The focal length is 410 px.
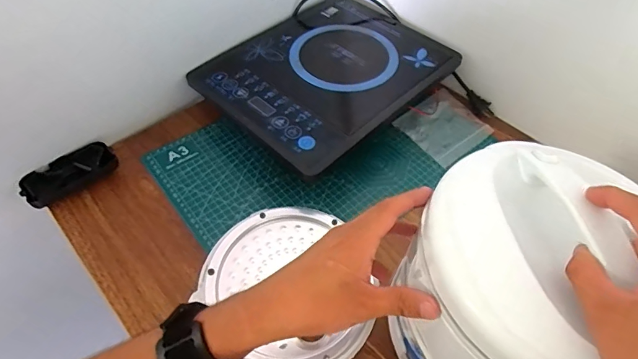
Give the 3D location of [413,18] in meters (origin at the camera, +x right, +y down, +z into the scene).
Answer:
(0.170, -0.289, 0.716)

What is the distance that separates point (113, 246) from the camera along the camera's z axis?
1.693 feet

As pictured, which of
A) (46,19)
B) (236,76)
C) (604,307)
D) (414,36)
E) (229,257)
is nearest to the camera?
(604,307)

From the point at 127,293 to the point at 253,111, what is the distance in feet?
0.889

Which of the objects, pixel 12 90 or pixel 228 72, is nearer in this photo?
pixel 12 90

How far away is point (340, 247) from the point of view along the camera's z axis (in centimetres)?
30.8

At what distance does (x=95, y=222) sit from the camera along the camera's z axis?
21.06 inches

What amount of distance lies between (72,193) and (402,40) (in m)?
0.542

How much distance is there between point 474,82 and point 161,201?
523 mm

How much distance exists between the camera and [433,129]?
656 mm

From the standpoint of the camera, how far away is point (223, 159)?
60.2 cm

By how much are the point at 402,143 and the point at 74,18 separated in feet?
1.488

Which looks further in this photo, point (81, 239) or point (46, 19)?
point (81, 239)

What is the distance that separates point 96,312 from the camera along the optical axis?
778mm

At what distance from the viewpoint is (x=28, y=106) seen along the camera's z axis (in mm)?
475

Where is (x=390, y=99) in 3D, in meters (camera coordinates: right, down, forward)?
(0.105, -0.118, 0.592)

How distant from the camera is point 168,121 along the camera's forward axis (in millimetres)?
656

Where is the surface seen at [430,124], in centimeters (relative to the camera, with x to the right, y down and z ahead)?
(18.1, -9.0, 65.9)

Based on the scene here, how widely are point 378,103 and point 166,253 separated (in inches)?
13.52

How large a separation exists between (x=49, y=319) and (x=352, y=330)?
0.568m

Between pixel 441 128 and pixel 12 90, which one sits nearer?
pixel 12 90

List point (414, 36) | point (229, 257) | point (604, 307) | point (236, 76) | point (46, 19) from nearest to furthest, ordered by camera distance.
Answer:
point (604, 307), point (46, 19), point (229, 257), point (236, 76), point (414, 36)

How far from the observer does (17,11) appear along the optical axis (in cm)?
35.4
